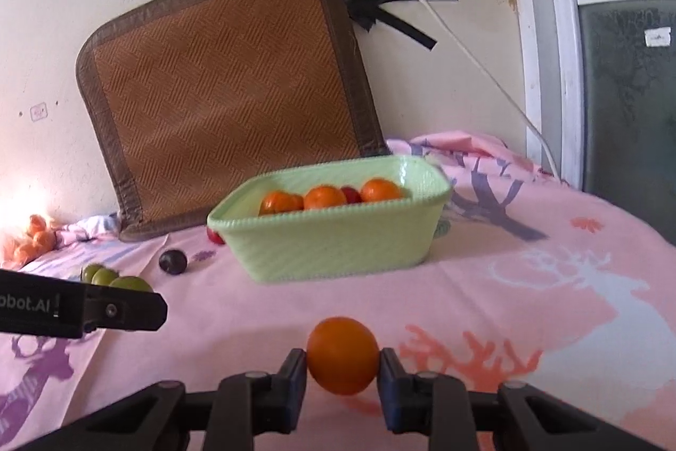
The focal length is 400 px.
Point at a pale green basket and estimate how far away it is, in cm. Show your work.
Position in the image: (385, 236)
Endpoints: (220, 234), (444, 205)
Size in the image = sqrt((444 - 220)^2 + (234 - 205)^2) = 226 px
Physical size: about 14.5 cm
Depth = focal length * physical size / size in the image = 400 * 14.5 / 226 = 25.7 cm
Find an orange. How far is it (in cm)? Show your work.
Position in the image: (341, 346)
Endpoints: (343, 316), (343, 395)
Size in the image = 395 - 316 = 79 px
Physical size: about 2.6 cm
Depth = focal length * physical size / size in the image = 400 * 2.6 / 79 = 13.2 cm
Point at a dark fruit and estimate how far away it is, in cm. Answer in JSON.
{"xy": [172, 260], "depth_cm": 31.1}
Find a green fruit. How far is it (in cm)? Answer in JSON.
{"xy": [104, 272], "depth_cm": 28.3}
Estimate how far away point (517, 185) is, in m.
0.379
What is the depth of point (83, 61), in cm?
41.5
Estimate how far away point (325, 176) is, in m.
0.389
